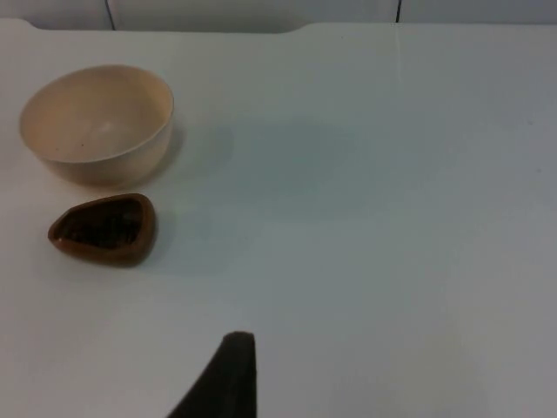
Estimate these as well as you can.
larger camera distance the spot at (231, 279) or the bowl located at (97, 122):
the bowl located at (97, 122)
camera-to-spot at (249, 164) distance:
56 centimetres
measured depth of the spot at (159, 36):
73 centimetres
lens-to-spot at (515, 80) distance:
63 centimetres
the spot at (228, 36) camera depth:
72 centimetres
